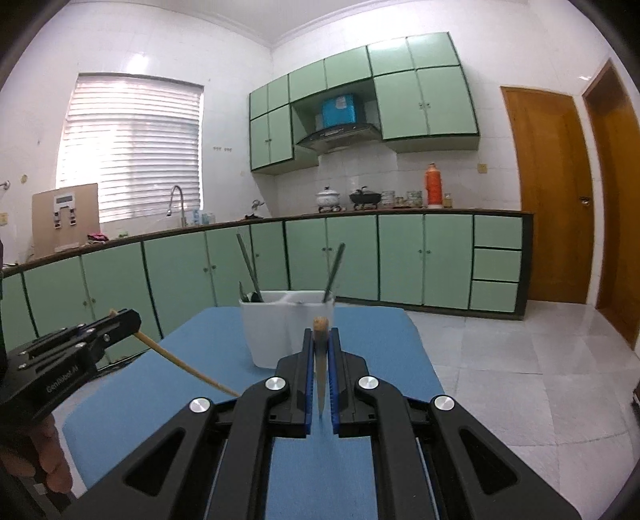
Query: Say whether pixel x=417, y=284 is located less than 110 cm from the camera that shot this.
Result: no
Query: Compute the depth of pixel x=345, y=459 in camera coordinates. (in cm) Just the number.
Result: 20.8
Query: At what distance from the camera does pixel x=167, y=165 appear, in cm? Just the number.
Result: 174.8
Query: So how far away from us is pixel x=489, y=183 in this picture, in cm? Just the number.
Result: 169.6
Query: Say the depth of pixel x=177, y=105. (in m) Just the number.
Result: 1.678
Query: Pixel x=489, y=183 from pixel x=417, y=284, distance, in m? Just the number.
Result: 1.162
